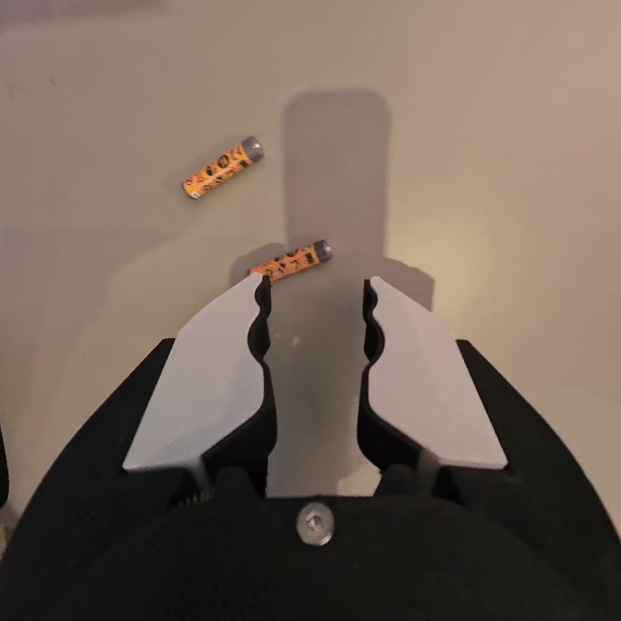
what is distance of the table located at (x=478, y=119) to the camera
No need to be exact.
13 centimetres
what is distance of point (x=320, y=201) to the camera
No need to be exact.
16 centimetres
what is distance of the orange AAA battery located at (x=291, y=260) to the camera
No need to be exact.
16 centimetres
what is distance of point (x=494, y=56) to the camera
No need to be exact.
13 centimetres
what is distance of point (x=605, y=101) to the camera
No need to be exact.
12 centimetres
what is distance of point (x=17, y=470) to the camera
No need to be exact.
27 centimetres
